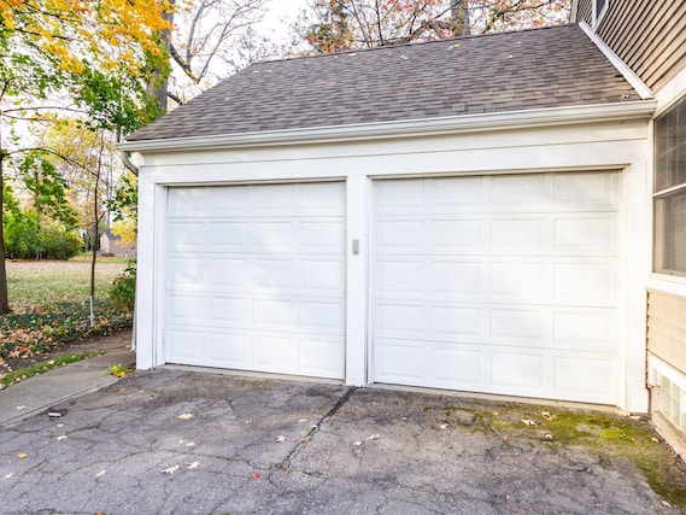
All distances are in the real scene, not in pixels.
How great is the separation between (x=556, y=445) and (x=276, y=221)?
3476 millimetres

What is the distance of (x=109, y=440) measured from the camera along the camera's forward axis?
347 centimetres

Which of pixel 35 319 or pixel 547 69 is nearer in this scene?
pixel 547 69

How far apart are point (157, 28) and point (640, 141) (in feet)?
22.9

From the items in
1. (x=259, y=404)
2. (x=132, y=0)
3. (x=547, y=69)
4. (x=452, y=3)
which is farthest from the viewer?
(x=452, y=3)

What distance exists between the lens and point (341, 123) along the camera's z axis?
15.6 feet

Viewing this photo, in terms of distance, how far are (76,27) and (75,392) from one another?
6.34 metres

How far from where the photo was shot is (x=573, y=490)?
2795mm

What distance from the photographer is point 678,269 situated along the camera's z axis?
353 centimetres

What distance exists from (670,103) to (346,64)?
14.7 ft

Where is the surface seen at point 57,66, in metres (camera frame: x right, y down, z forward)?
(-4.84, -3.23, 7.59)

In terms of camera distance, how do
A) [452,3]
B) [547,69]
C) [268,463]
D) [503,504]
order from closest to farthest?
[503,504] < [268,463] < [547,69] < [452,3]

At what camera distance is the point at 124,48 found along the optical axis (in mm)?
8180

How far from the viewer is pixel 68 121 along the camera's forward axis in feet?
29.5

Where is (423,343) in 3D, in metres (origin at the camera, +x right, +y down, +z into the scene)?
(0.84, 0.89, 4.69)

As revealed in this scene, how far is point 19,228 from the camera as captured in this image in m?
10.6

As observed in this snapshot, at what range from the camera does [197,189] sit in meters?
5.46

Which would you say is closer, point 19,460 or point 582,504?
point 582,504

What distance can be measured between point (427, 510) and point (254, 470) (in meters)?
1.15

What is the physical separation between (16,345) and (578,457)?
7.19 m

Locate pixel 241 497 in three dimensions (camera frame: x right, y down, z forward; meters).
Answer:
(-0.61, 1.43, 2.69)

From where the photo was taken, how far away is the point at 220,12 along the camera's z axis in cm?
1455
